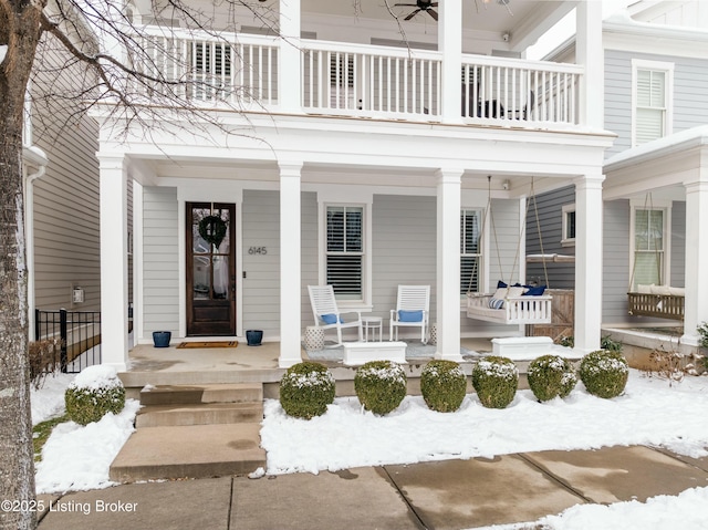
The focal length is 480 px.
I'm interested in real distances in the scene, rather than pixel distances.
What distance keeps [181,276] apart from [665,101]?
981cm

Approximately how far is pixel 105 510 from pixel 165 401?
1994mm

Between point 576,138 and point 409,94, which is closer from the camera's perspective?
point 576,138

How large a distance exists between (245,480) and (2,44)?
3.23m

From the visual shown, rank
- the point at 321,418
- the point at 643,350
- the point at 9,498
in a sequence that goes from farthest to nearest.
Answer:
the point at 643,350 → the point at 321,418 → the point at 9,498

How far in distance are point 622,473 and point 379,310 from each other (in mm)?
4879

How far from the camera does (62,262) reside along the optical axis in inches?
322

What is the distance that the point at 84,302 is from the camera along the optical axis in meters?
9.14

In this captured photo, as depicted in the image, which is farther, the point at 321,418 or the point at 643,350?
the point at 643,350

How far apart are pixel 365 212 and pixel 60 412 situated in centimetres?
521

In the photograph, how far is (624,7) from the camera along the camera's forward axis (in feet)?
35.9

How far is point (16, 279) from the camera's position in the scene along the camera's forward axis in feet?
7.07

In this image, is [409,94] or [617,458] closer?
[617,458]

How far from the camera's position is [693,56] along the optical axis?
379 inches

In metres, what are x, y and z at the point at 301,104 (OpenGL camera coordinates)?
(-0.66, 2.03, -6.04)

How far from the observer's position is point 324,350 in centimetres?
705

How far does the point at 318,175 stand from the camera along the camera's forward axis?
795 centimetres

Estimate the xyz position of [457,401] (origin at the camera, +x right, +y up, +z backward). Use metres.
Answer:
(1.16, -1.53, -5.36)

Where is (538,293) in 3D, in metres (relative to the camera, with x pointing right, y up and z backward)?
(2.79, -0.43, -7.23)

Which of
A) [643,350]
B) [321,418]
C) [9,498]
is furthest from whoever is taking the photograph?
[643,350]

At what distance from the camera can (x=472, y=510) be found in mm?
3301

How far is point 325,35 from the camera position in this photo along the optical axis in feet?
26.8

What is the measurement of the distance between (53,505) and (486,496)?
307cm
